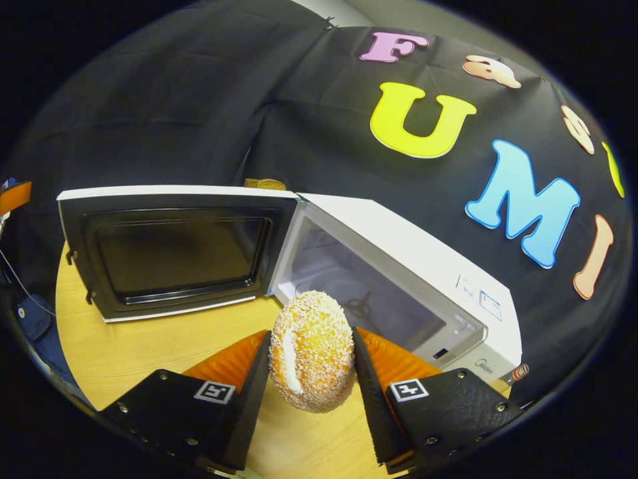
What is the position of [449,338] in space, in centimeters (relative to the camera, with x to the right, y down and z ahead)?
(14.8, 12.3, 18.4)

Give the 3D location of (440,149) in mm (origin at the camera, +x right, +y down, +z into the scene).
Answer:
(368, -309, 521)

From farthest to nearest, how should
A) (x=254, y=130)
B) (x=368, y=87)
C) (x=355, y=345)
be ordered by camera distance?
(x=254, y=130)
(x=368, y=87)
(x=355, y=345)

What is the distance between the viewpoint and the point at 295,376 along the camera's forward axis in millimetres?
98

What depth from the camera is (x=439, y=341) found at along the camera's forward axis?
0.636ft

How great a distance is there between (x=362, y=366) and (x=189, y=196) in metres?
0.26

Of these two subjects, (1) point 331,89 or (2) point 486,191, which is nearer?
(2) point 486,191

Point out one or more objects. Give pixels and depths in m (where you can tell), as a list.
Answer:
- light yellow wooden table (149,342): 0.223 m
- dark blue bag (36,318)
- oven (395,279): 0.234 m
- door (169,255): 0.251 m
- food (312,350): 0.108 m

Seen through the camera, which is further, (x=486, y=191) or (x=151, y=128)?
(x=151, y=128)

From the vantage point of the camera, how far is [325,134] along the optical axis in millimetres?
742

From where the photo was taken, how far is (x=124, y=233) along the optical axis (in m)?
0.18

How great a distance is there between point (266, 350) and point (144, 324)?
306mm

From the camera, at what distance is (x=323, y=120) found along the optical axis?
0.73 m

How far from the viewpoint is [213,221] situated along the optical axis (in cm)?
26.7

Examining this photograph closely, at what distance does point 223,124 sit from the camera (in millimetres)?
852

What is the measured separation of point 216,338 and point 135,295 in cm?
15.9

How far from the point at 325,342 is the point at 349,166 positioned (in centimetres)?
72.5

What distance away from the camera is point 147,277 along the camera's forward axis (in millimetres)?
238
